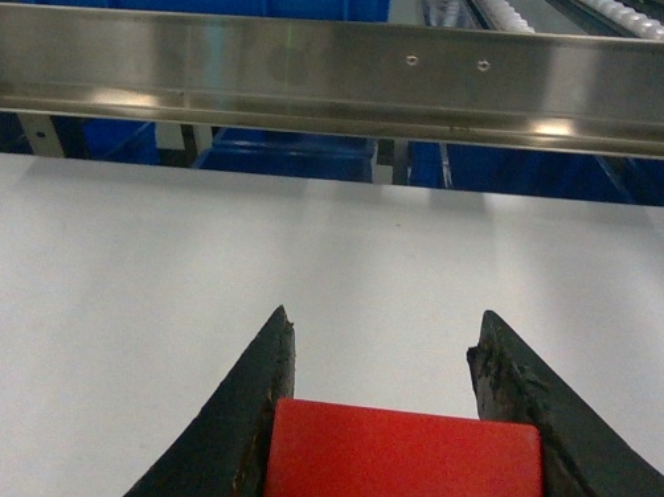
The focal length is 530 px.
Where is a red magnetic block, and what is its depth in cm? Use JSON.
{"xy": [340, 459], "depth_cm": 6.5}
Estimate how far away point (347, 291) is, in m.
0.44
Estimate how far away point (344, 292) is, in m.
0.44
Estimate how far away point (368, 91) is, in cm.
44.3
